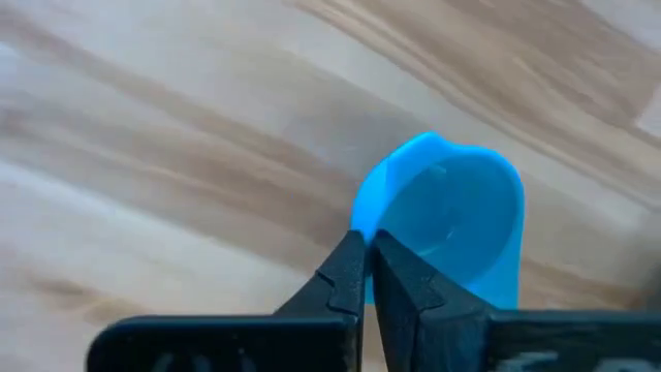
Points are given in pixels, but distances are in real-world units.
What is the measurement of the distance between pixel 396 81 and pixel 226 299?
12.9 centimetres

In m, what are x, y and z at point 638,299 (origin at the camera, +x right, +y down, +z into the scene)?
(0.172, 0.064, 0.191)

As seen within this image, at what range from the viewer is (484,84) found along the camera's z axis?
0.506ft

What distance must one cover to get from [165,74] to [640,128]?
226mm

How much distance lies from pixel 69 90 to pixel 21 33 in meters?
0.025

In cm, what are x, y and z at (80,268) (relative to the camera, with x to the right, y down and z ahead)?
(-11.6, 3.6, 15.0)

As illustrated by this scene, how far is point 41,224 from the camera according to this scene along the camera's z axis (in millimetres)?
144

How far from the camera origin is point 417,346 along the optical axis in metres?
0.061

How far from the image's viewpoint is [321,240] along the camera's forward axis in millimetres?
161

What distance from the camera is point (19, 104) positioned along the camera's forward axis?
134 millimetres

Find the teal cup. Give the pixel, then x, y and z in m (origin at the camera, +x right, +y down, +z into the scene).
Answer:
[453, 223], at (0.049, 0.015, 0.143)

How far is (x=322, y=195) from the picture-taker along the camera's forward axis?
0.513 ft

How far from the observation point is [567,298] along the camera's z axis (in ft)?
0.609

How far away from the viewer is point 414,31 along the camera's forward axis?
0.478 feet

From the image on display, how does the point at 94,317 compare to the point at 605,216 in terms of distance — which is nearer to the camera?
the point at 94,317

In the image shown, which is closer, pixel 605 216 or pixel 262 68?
pixel 262 68

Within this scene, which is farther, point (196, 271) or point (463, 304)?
point (196, 271)
